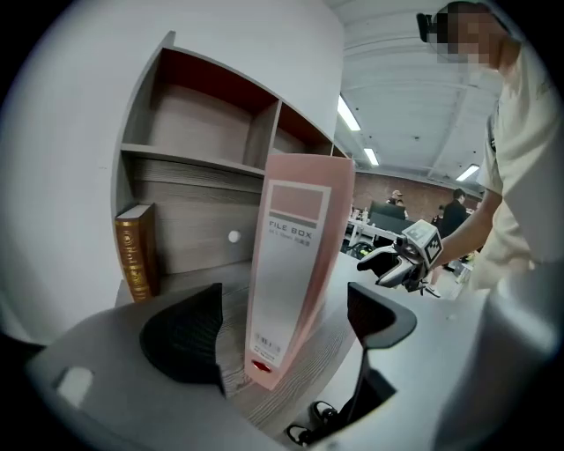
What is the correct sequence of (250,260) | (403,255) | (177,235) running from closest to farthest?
(403,255) → (177,235) → (250,260)

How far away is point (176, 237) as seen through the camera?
324mm

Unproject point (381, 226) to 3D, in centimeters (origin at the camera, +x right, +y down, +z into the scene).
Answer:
(173.8, 7.7, 206.1)

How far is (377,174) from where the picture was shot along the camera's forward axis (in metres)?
4.252

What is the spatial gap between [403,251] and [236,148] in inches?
21.28

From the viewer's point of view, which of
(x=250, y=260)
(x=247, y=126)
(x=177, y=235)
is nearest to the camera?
(x=177, y=235)

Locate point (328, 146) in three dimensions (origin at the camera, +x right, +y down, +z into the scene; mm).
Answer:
(190, -324, 507)

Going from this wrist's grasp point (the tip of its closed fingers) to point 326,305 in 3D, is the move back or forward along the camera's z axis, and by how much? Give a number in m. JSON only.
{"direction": "forward", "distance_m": 0.245}

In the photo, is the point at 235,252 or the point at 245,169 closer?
the point at 245,169

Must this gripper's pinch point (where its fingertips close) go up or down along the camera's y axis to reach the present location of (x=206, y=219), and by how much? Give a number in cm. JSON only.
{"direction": "up", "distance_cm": 6.2}

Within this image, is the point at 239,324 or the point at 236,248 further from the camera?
the point at 236,248

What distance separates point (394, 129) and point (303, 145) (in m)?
3.159

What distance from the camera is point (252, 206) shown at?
0.481 metres

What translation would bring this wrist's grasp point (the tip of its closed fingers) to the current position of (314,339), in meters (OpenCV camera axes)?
(0.062, 0.214, 0.131)

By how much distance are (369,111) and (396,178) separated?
125.48 inches

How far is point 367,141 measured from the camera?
9.603 ft

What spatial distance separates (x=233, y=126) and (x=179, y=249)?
1.346 feet

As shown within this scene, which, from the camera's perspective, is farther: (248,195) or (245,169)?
(248,195)

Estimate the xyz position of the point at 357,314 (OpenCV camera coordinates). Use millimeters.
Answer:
(54, 68, 79)

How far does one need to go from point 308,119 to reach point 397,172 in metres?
5.346

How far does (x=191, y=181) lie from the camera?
1.001 feet

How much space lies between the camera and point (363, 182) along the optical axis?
15.184ft

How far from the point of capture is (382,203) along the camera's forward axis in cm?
205.4

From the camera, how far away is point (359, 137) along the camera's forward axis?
2858 millimetres

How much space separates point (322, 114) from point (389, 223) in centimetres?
222.4

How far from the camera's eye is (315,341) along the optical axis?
23.6 cm

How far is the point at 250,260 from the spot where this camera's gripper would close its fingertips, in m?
0.469
